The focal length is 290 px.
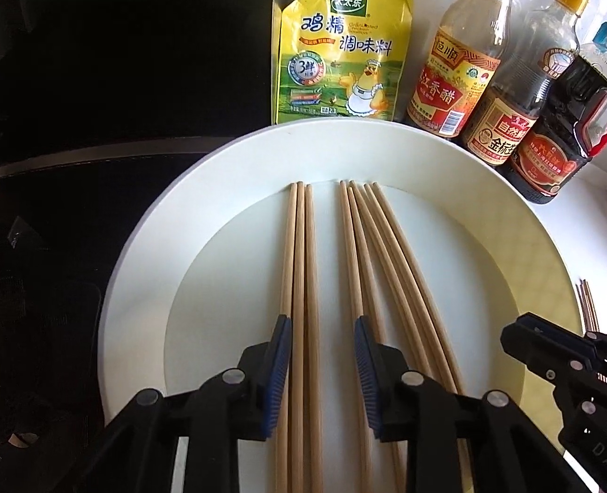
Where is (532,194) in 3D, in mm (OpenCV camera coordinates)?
(277, -65, 265)

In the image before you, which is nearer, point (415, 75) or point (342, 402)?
point (342, 402)

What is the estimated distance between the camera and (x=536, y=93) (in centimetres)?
18.0

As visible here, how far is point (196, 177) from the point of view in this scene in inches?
6.10

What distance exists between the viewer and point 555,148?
8.07 inches

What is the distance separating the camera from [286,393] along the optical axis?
14.7 centimetres

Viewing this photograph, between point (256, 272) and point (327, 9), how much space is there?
9.45 inches

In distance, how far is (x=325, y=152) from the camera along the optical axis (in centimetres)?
19.7

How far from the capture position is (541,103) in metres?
0.187

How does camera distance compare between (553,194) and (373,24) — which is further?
(553,194)

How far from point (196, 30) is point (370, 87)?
0.174 meters

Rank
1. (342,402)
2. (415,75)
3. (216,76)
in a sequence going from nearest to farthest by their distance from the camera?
(342,402)
(216,76)
(415,75)

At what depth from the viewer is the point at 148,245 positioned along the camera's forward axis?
0.139 meters

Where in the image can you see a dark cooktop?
[89, 78]

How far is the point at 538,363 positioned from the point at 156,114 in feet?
1.124

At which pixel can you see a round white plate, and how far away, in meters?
(145, 266), 0.140 meters

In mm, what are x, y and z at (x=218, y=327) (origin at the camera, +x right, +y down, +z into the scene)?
(-53, 50, 167)

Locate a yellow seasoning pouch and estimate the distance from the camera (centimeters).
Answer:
(347, 50), 22.9 centimeters

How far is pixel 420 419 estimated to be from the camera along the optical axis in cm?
5.9

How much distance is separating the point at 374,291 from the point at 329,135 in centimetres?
11.0
